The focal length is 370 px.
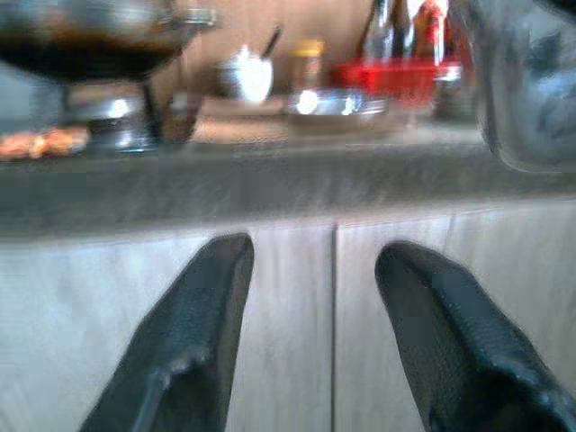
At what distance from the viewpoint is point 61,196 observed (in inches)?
15.48

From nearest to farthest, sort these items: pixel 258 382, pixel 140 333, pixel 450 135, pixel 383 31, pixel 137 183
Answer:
1. pixel 140 333
2. pixel 137 183
3. pixel 450 135
4. pixel 258 382
5. pixel 383 31

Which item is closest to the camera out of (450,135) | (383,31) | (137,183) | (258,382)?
(137,183)

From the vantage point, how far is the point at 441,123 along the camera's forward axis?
534 mm

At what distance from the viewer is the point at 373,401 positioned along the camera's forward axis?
1.958ft

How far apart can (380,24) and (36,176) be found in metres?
0.707

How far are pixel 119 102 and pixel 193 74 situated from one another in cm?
32.1

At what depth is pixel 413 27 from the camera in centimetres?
77.5

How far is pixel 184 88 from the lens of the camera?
0.875 metres

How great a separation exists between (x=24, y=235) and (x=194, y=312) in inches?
17.32

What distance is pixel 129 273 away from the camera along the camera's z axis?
0.442 m

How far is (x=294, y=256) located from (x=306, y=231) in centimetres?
3.6

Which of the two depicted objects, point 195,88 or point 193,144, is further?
point 195,88

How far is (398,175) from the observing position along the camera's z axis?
0.444 metres

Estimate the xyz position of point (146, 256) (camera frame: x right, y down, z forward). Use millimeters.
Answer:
(-173, 47, 437)

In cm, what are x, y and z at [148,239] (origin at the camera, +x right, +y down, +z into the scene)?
(-16.7, 2.6, 42.8)

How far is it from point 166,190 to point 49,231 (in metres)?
0.138

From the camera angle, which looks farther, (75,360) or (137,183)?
(75,360)

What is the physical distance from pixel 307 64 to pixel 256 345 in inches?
24.70

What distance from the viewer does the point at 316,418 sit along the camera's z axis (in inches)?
23.40

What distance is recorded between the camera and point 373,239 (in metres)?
0.474

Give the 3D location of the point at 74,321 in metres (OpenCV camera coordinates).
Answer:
(-0.272, 0.130, 0.459)

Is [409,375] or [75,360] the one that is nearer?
[409,375]
